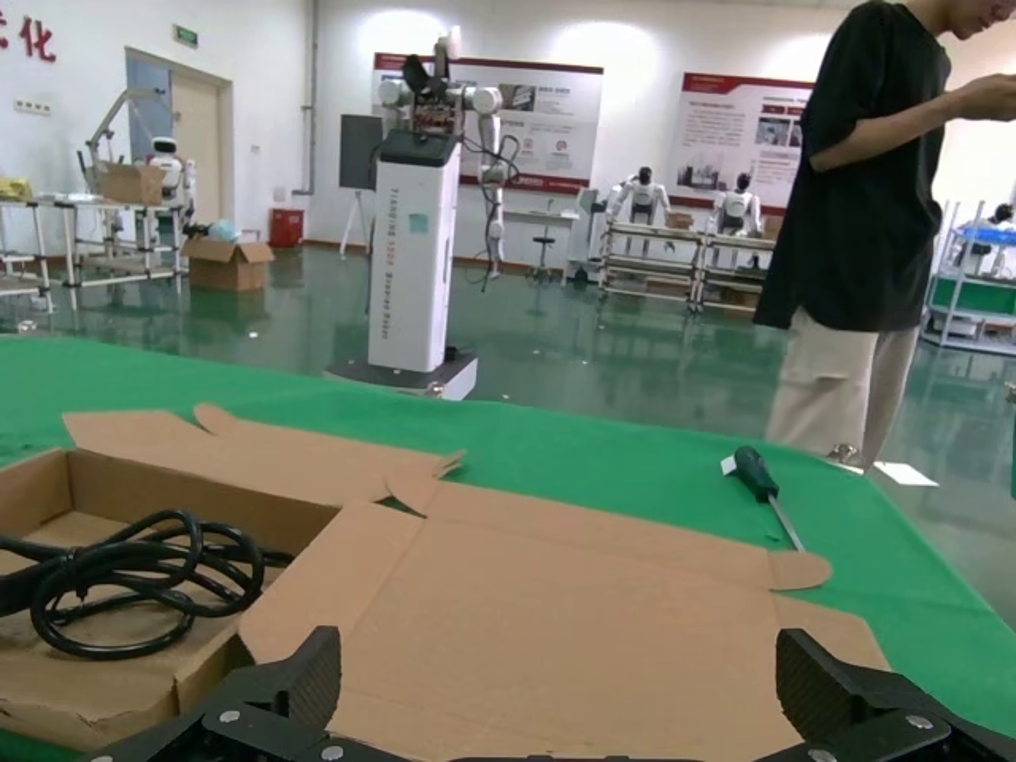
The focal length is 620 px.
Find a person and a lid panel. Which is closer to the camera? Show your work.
Person: at (889, 223), depth ≈ 129.2 cm
Lid panel: at (556, 604), depth ≈ 36.9 cm
Depths: 36.9 < 129.2
Answer: lid panel
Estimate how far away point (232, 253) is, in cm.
492.0
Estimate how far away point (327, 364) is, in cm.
339.8
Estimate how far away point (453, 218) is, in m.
2.62
